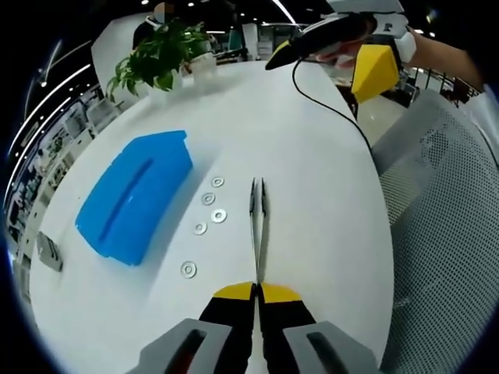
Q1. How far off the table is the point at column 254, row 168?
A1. It's 0 cm up.

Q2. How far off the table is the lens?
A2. It's 14 cm up.

